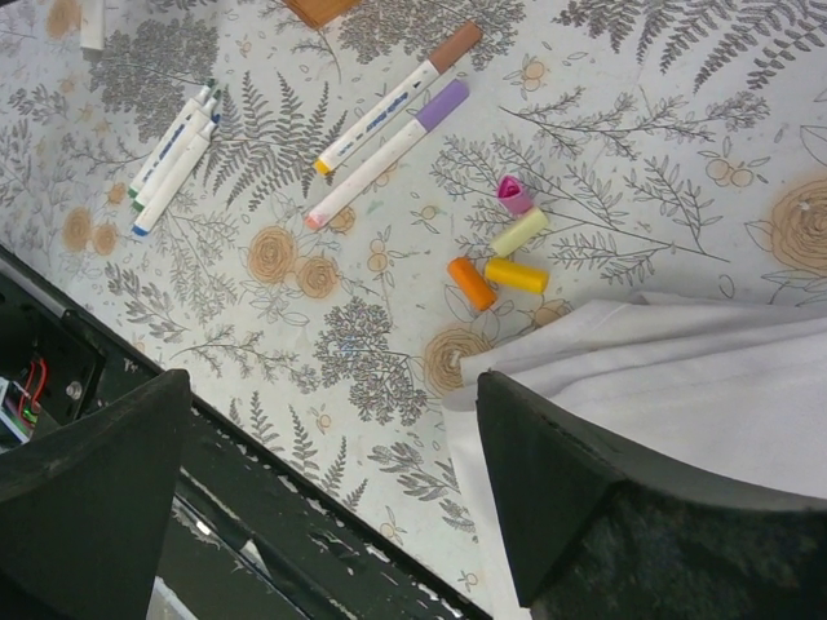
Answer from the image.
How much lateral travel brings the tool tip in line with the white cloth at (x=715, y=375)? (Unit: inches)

6.1 inches to the right

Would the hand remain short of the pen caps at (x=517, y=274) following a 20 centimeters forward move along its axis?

no

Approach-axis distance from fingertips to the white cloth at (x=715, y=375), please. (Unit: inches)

1.8 inches

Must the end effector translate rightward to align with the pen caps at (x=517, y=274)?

yes

